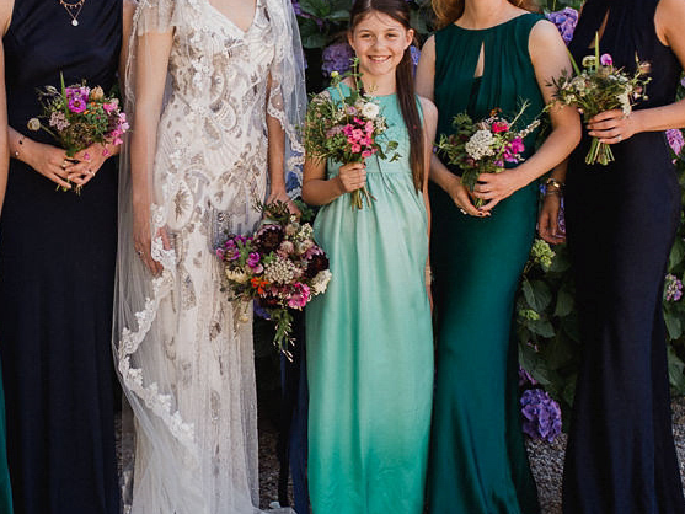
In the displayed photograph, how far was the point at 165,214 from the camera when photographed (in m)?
3.62

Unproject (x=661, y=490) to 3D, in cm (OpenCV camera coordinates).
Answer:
(98, 72, 419)

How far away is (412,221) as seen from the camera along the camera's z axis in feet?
12.5

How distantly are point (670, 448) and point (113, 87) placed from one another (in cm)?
206

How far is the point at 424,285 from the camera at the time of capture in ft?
12.7

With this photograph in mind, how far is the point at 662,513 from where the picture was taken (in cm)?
419

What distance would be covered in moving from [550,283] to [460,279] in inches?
42.6

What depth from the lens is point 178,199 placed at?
364cm

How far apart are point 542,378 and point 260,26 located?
1.91 metres

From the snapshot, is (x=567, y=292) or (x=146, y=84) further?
(x=567, y=292)

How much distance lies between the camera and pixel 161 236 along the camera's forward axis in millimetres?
3625

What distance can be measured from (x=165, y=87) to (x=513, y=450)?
153 centimetres

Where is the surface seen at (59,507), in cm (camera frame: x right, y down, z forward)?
(-79, 70, 359)

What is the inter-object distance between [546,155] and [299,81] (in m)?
0.76

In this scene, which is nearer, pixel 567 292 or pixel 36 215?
pixel 36 215

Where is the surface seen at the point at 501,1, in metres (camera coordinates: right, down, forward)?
(0.48, -0.78, 3.97)

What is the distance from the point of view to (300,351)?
3.95 meters

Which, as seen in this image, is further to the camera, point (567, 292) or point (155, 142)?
point (567, 292)

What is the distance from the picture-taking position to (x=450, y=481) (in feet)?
12.7

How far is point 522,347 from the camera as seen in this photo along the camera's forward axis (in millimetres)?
4904

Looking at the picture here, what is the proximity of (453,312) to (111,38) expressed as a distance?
1.29 meters
